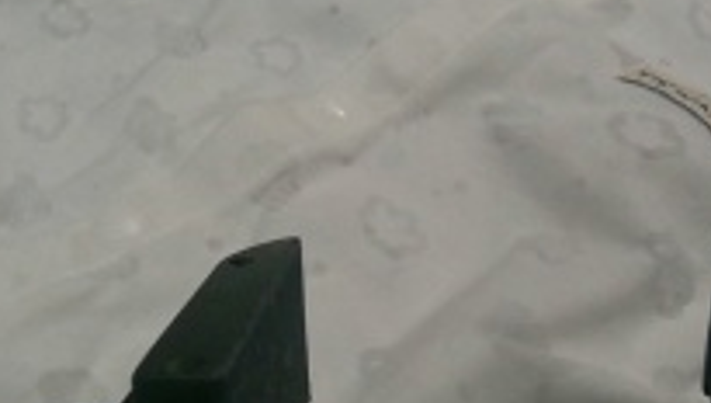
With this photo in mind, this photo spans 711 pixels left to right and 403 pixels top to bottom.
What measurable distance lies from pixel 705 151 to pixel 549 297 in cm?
5.5

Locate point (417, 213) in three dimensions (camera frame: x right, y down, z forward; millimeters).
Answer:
(15, 3, 180)

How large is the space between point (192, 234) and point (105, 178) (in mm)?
31

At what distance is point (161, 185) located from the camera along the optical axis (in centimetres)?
19.0

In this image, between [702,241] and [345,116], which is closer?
[702,241]

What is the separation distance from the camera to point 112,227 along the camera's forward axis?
0.182m

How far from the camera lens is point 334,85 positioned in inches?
8.14

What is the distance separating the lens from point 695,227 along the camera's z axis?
6.26 inches

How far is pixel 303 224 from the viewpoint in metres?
0.179

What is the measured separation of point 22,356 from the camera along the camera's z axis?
160 millimetres

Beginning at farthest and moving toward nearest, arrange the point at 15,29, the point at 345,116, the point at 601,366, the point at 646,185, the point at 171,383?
the point at 15,29
the point at 345,116
the point at 646,185
the point at 601,366
the point at 171,383

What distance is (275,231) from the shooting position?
0.581 ft

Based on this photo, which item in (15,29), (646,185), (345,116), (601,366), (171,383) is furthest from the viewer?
(15,29)

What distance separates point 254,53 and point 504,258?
0.099 metres

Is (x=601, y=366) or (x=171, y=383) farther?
(x=601, y=366)

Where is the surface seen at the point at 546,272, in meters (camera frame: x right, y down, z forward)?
(0.039, 0.015, 0.151)

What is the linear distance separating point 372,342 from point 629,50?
111 mm

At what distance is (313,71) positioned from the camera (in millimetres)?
214

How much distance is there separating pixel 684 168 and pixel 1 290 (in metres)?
0.152

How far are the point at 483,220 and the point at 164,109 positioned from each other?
91 mm

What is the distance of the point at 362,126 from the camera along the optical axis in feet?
0.645

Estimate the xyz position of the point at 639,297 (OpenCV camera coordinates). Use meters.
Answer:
(0.059, 0.020, 0.150)
